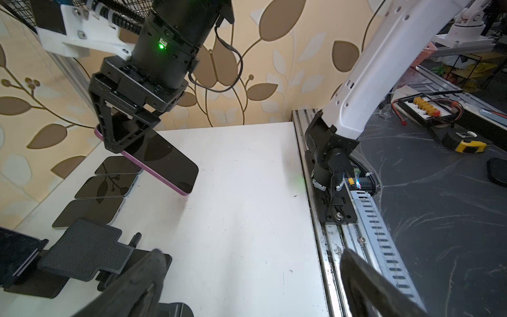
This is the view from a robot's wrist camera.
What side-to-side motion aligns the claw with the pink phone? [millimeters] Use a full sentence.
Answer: Relative to the jaws, the side-to-side position of the pink phone is 148 millimeters left.
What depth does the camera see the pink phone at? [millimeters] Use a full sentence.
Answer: The distance between the lens and the pink phone is 259 millimeters.
